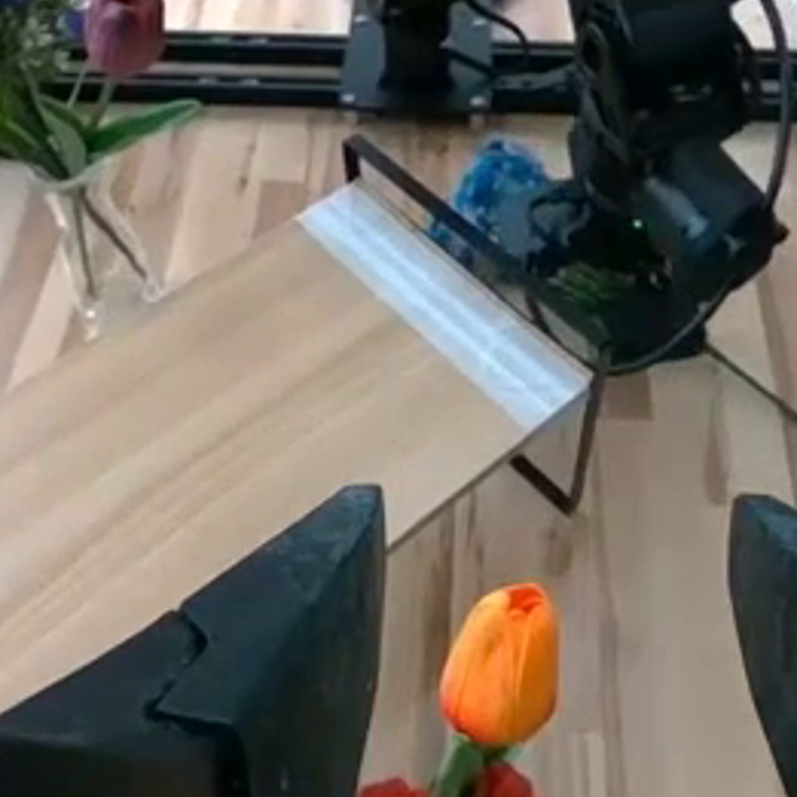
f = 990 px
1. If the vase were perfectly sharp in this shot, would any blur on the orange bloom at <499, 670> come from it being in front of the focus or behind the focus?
in front of the focus
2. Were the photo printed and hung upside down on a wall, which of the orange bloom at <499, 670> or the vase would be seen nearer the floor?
the vase
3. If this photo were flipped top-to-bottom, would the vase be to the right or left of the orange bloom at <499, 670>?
left
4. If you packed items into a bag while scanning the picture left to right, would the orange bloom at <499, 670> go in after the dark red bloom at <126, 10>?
yes
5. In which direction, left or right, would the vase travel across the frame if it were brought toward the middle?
right
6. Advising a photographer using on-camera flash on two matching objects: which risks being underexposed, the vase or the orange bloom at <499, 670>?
the vase
